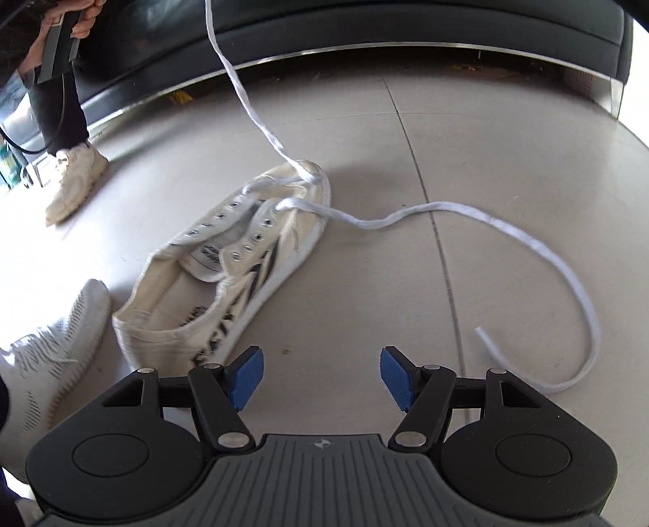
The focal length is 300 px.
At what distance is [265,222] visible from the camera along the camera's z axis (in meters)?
0.25

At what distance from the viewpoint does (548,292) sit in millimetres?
192

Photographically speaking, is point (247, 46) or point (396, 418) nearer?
point (396, 418)

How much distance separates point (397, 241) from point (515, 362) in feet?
0.45

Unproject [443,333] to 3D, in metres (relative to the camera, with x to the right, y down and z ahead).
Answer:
(0.076, 0.034, 0.192)

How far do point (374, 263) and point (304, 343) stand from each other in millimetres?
85

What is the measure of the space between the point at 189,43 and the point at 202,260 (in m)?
0.55

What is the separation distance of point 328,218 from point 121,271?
247 mm

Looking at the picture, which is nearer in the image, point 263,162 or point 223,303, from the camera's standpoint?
point 223,303

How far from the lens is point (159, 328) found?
0.19m

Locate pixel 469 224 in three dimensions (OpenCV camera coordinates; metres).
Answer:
(0.125, -0.053, 0.250)

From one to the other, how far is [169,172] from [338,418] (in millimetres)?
450

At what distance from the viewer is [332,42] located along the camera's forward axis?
1.540ft

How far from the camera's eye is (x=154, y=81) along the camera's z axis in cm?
49.1

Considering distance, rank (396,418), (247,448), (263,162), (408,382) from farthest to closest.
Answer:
1. (263,162)
2. (396,418)
3. (408,382)
4. (247,448)

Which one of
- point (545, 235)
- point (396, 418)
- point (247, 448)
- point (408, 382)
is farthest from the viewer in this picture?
point (545, 235)

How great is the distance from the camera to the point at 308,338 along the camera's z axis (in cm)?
20.7

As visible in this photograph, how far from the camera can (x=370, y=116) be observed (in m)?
0.42

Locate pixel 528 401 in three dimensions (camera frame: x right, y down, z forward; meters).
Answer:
(0.056, 0.033, 0.067)

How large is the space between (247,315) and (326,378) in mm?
68

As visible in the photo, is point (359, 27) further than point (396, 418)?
Yes

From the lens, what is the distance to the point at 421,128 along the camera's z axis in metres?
0.38

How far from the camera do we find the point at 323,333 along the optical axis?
0.21m
